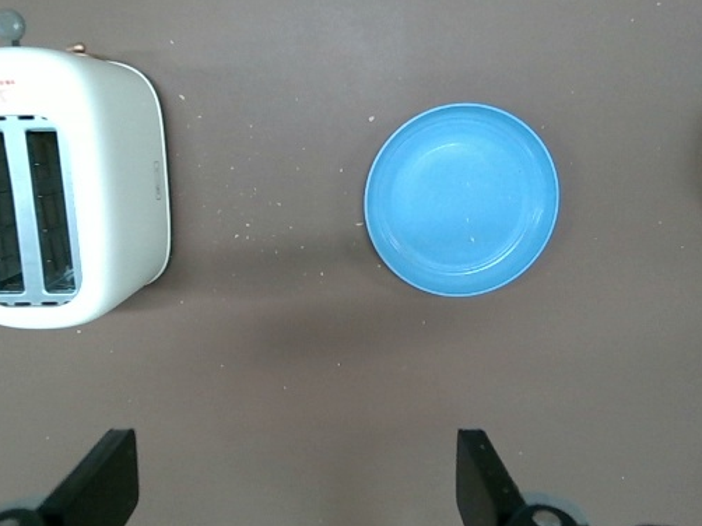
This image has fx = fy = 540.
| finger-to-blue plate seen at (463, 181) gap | 44.3 cm |
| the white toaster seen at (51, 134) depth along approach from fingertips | 28.9 cm |
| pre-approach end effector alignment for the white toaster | Left 22.2 cm; up 12.0 cm |
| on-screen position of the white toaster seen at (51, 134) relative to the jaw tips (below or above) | Above |
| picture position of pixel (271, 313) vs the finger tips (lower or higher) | Higher |
